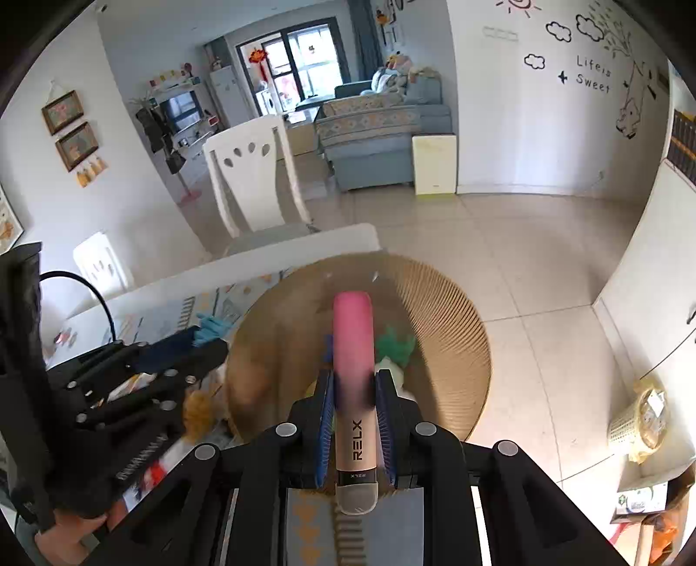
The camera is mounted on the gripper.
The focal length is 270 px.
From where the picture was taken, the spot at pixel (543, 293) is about 1126 mm away.
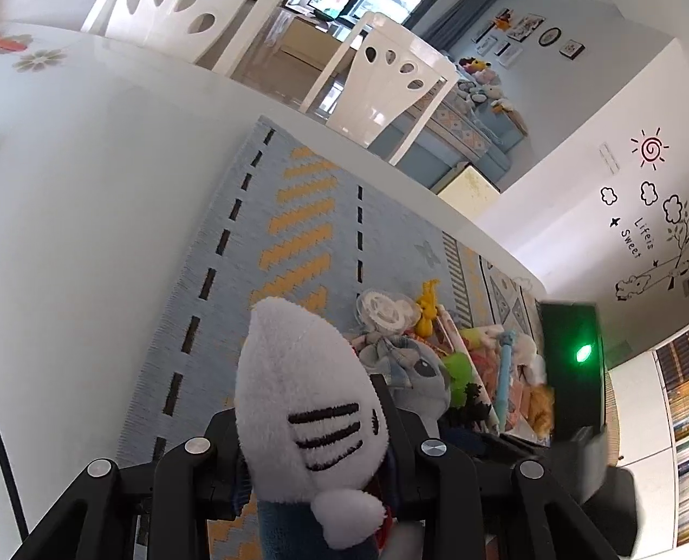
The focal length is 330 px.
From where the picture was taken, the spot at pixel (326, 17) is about 2787 mm away.
